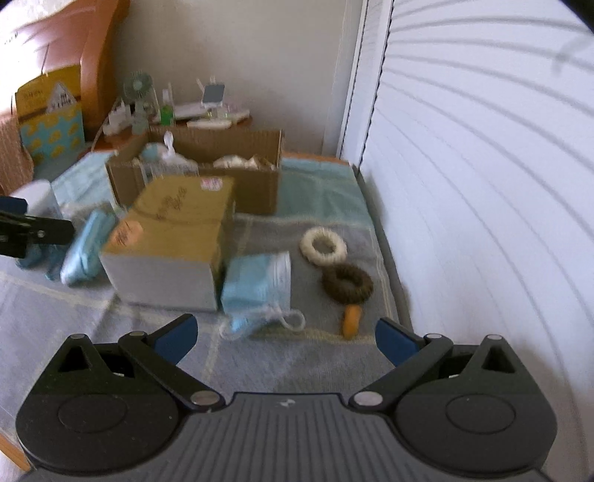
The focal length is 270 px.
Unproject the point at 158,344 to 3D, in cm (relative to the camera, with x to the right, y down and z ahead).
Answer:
(-4.7, 3.3, 9.1)

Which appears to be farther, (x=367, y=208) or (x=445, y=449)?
(x=367, y=208)

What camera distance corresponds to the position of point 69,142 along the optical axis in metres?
0.671

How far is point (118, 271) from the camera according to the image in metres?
0.192

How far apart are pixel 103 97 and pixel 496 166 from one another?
107.3 centimetres

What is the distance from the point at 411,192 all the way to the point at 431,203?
0.164 feet

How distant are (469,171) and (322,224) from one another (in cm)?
18.3

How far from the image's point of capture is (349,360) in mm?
199

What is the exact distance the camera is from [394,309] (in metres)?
0.248

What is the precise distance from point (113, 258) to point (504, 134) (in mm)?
291

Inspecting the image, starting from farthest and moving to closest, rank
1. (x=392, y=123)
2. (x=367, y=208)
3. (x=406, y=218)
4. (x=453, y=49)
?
(x=367, y=208), (x=392, y=123), (x=406, y=218), (x=453, y=49)

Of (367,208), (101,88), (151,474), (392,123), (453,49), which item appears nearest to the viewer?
(151,474)

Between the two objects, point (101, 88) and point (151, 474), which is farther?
point (101, 88)

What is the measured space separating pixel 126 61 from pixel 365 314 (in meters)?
1.177

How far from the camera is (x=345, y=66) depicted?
2.514 ft

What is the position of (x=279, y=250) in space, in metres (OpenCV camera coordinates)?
(-0.008, -0.004, 0.283)

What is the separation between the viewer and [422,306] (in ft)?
0.748

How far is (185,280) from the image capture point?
7.79 inches

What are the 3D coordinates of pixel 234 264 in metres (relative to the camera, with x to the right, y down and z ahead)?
(-0.043, 0.008, 0.225)

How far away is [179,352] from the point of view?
105mm

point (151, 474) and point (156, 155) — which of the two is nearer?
point (151, 474)

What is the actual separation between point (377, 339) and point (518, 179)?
126 mm

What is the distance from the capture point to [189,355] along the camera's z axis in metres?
0.193
